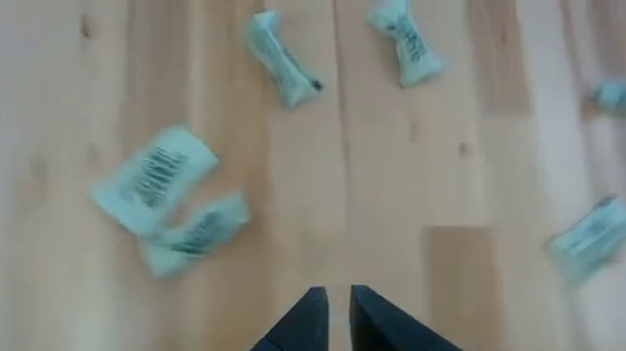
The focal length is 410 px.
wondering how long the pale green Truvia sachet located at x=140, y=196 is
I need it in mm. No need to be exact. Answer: Around 60 millimetres
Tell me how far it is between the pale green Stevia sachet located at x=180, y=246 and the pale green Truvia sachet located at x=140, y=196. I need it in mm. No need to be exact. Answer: Around 34 millimetres
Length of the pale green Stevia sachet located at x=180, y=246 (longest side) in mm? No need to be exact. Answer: Around 59 millimetres
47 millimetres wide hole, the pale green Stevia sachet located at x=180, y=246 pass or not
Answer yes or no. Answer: Yes
